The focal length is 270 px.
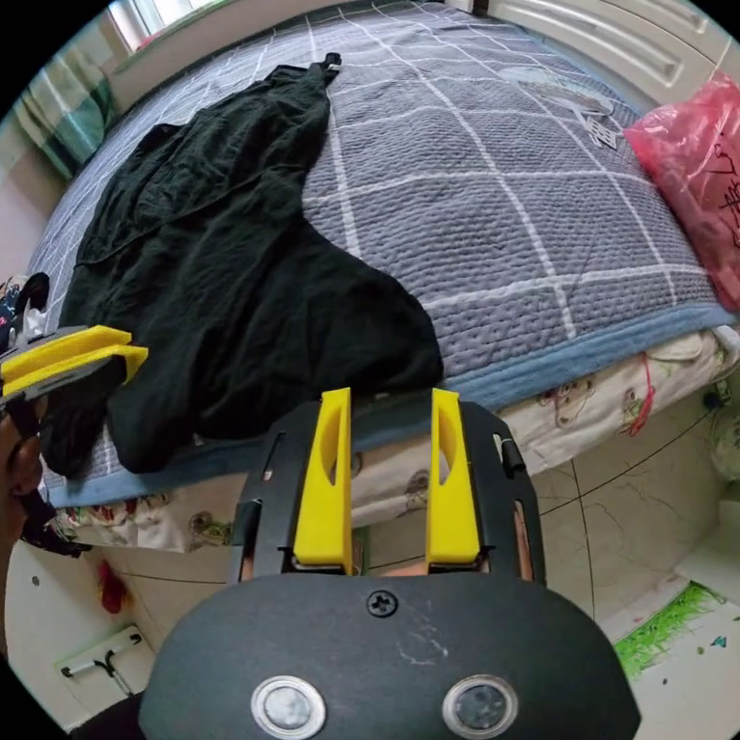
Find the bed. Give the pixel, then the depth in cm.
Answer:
[515,197], 22.3 cm

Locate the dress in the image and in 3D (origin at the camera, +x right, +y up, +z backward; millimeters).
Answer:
(227, 294), at (-127, 68, -222)

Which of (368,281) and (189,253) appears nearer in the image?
(368,281)

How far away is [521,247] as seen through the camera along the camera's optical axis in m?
0.209

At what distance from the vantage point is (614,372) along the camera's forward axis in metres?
0.179

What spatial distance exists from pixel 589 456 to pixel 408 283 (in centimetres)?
69.9

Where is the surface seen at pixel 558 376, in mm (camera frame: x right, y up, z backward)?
(148, -2, -181)

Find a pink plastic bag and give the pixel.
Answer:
[738, 189]

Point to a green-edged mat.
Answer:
[661,627]

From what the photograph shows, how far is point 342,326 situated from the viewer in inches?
7.94

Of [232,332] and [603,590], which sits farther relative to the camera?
[603,590]

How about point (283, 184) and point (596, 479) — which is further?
point (596, 479)

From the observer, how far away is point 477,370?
0.191 m

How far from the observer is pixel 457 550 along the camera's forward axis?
0.055 meters

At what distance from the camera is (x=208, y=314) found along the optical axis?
22.2cm

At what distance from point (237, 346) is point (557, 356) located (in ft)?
0.843

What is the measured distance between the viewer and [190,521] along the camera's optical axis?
20.7 centimetres

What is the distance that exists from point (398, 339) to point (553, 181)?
0.269m

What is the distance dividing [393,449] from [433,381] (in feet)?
0.194

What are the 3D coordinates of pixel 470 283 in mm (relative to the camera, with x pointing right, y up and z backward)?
(81, 73, -208)

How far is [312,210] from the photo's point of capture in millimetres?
249
